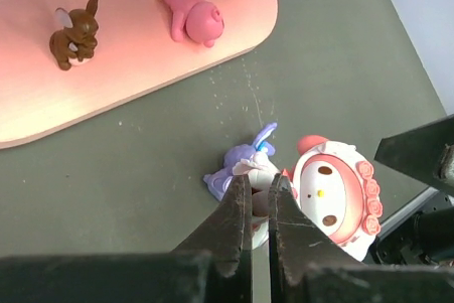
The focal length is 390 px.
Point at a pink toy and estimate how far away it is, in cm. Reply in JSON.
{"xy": [196, 16], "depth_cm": 33.3}
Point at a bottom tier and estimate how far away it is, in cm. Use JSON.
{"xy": [4, 95], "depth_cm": 24.8}
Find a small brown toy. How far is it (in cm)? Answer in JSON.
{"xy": [72, 44], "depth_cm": 26.3}
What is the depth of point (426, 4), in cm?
71.1
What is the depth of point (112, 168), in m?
0.302
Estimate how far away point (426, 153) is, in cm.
21.0
